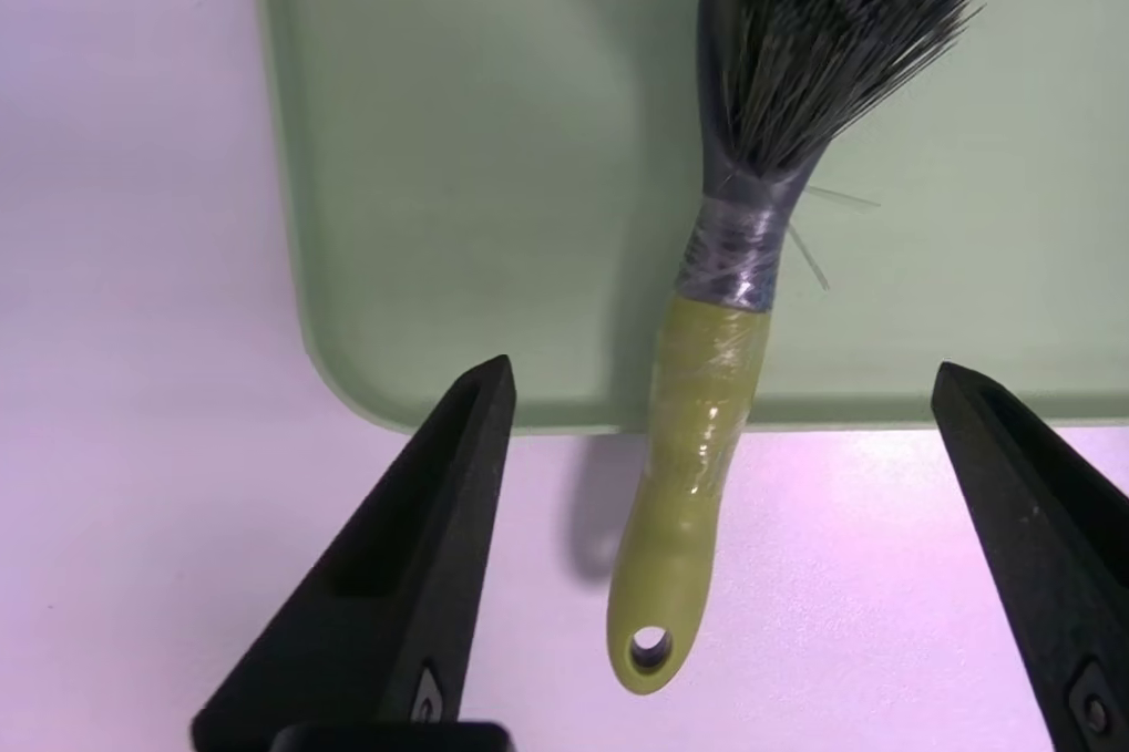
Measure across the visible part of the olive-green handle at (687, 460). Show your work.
Real size ≈ 11.3 cm
Edges: (639, 694), (719, 306)
Apparent size = √((719 - 639)² + (694 - 306)²) = 396 px
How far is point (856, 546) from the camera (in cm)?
24.4
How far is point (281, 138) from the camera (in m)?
0.191
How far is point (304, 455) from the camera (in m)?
0.222
